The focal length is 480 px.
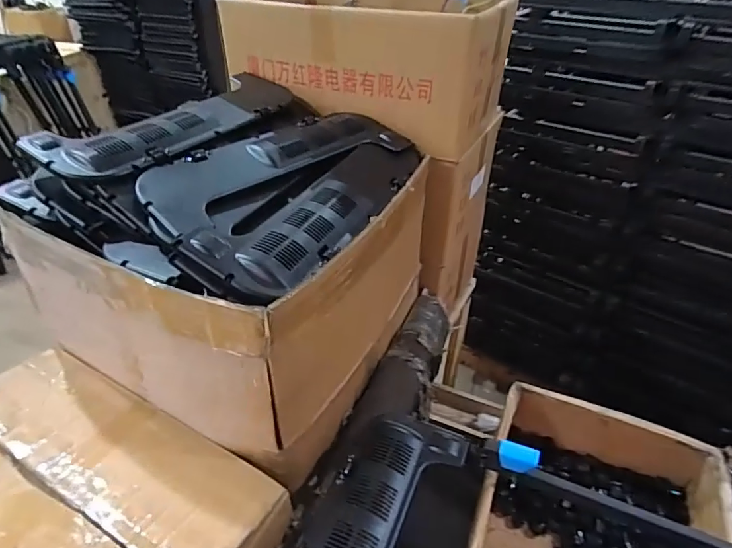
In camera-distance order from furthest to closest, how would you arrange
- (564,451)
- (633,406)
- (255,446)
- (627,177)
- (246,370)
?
(633,406) > (627,177) > (564,451) > (255,446) > (246,370)

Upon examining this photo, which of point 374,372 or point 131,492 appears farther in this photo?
point 374,372

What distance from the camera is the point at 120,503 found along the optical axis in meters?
0.63

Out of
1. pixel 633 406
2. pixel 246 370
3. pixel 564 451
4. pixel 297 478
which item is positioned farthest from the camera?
pixel 633 406

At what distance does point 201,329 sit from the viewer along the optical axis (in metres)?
0.59

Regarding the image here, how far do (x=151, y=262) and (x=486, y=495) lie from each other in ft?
1.95

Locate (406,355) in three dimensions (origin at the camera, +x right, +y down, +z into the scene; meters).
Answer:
(0.079, 0.162, 0.949)

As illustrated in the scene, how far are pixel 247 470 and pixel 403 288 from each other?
44.2 cm

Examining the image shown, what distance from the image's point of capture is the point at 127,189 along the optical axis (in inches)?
25.83

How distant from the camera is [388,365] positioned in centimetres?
93.5

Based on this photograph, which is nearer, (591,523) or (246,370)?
(246,370)

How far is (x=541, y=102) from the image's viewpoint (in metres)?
1.36

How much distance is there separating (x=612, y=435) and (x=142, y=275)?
0.83 m

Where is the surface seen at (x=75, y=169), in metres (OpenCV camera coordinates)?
(-0.392, -0.141, 0.630)

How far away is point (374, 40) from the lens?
2.775 feet

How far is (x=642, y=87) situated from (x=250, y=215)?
1.02m

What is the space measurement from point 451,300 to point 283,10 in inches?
30.95

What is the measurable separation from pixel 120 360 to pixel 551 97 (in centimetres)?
124.9

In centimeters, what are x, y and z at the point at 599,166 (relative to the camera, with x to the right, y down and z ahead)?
(65.2, -30.0, 134.8)

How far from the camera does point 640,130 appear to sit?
1.20m

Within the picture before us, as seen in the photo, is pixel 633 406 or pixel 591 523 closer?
pixel 591 523

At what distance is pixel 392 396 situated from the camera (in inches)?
34.21

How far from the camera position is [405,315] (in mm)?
1030
